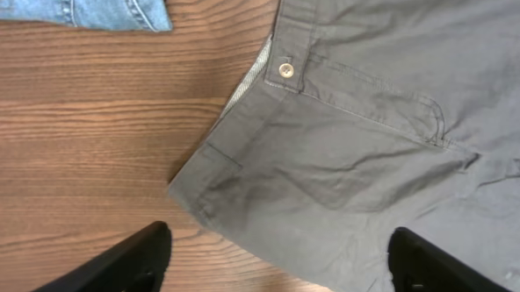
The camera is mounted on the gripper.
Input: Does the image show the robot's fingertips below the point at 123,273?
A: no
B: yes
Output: A
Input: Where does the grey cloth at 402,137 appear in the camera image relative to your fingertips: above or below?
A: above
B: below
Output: A
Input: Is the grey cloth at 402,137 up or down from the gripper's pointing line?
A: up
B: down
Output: B
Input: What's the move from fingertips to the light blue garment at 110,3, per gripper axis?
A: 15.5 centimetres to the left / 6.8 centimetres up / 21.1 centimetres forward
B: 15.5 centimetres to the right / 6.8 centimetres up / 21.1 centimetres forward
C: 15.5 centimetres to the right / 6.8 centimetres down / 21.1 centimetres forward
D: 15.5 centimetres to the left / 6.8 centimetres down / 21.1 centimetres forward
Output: A
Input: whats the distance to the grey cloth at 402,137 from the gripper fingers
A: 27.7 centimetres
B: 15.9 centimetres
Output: A
